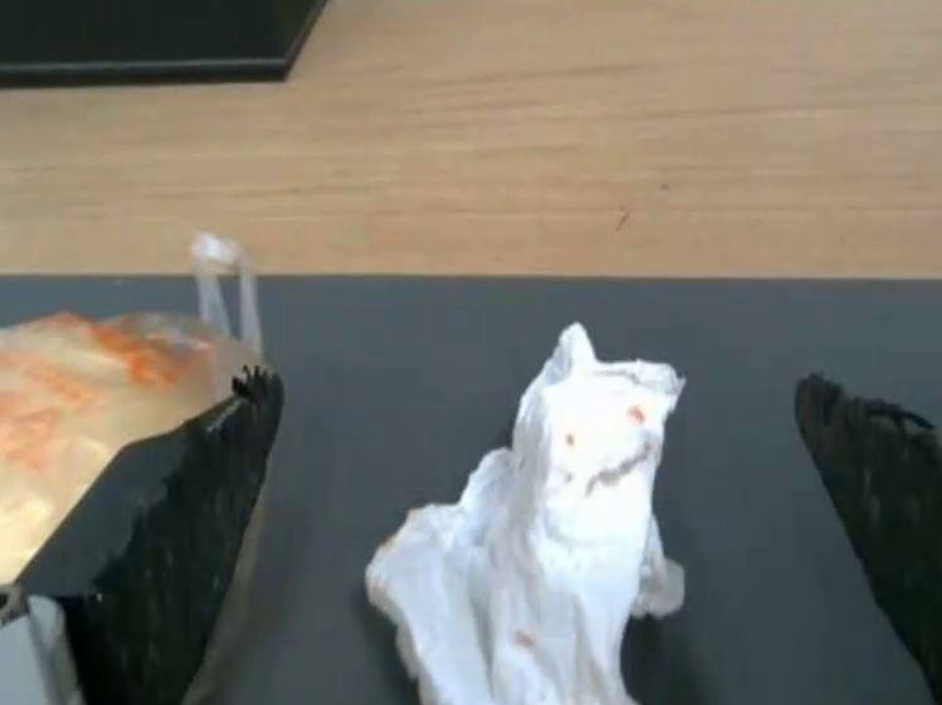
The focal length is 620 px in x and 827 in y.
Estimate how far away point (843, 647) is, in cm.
14.9
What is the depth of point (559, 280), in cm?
22.6
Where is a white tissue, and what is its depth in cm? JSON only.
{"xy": [512, 584], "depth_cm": 12.1}
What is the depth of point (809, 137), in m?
0.292
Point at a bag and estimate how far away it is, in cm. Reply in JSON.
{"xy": [0, 423], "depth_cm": 11.1}
